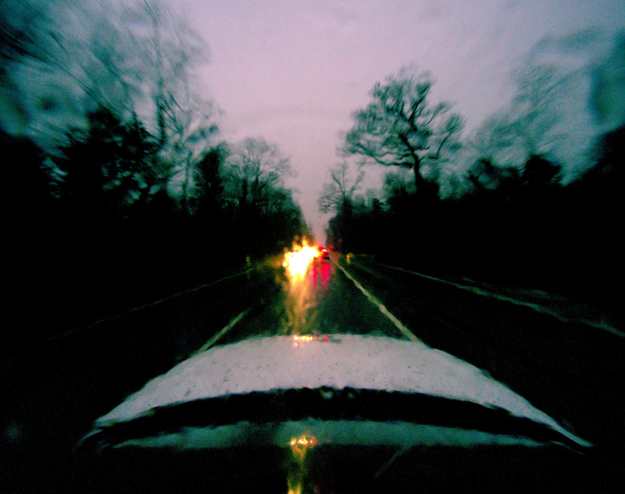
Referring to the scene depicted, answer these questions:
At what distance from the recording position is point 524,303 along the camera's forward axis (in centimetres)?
642

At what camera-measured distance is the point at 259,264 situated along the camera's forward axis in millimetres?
23007

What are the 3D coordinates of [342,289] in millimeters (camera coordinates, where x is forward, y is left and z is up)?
(8283, -906, -1543)

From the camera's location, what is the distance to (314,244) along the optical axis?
914 inches

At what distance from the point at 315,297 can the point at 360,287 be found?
2.37 meters

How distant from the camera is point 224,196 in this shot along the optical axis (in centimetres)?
3102

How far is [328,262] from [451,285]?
46.9 ft

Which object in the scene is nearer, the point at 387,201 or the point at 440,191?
the point at 440,191

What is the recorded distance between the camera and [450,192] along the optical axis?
30.1 metres

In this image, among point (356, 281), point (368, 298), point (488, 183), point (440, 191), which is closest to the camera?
point (368, 298)

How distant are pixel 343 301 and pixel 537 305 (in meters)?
5.08

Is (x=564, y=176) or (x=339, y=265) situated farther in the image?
(x=339, y=265)

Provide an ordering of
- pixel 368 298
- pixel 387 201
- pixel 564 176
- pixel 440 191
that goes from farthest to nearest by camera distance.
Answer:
1. pixel 387 201
2. pixel 440 191
3. pixel 564 176
4. pixel 368 298

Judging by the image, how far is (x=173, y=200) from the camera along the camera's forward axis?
83.3ft

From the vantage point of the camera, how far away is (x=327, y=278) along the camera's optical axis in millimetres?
23014

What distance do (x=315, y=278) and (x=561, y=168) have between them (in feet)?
59.8

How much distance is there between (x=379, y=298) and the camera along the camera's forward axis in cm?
671

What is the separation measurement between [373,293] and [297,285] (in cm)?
315

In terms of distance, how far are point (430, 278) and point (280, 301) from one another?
298 inches

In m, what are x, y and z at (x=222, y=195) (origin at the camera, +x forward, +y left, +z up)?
(30.83, 12.46, 6.47)

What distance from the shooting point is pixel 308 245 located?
2315cm

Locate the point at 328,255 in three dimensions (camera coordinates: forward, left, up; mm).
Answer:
(23137, -1150, -1004)

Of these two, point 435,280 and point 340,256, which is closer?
point 435,280
